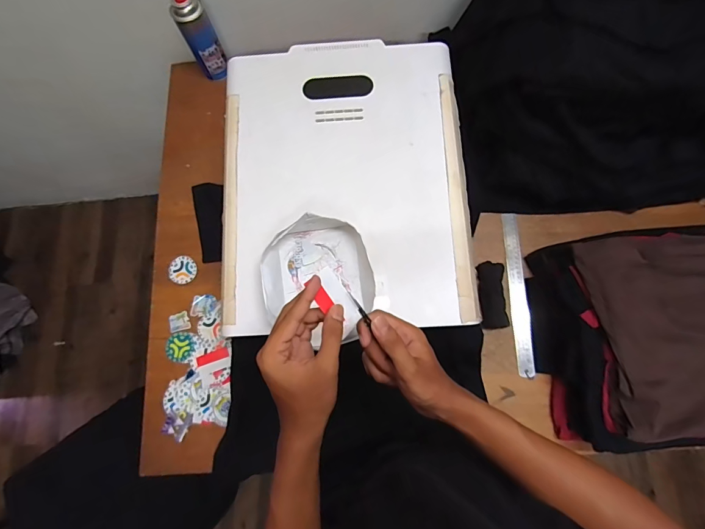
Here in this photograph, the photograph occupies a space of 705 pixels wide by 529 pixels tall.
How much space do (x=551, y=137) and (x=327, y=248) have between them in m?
0.407

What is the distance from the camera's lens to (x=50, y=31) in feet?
4.463

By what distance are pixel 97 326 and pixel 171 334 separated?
1.096 meters

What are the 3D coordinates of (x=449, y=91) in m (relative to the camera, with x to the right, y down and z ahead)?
(0.167, -0.298, 0.640)

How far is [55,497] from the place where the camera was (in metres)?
1.171

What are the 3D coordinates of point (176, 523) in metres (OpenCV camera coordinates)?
(-0.734, 1.083, 1.548)

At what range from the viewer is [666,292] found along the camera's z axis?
63.0 centimetres

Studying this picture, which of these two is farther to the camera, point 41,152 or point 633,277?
point 41,152

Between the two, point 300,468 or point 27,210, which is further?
point 27,210

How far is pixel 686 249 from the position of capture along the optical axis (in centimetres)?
64.4

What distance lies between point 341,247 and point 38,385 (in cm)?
163.8

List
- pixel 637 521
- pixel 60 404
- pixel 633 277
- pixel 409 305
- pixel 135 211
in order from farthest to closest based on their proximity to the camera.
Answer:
pixel 135 211 > pixel 60 404 > pixel 633 277 > pixel 409 305 > pixel 637 521

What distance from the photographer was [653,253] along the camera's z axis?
0.636 meters

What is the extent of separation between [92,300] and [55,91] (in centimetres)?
84.9

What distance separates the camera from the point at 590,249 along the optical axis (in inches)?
24.37

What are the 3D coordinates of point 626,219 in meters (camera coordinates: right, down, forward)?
(0.545, -0.090, 0.737)

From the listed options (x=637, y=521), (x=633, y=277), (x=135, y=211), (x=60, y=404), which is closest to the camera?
(x=637, y=521)

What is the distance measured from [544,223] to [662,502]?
1.300m

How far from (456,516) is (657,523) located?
0.612 ft

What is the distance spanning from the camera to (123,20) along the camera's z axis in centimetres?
143.2

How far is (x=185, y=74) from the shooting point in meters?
0.892

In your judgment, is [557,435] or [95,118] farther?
[95,118]

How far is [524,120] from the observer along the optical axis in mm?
613
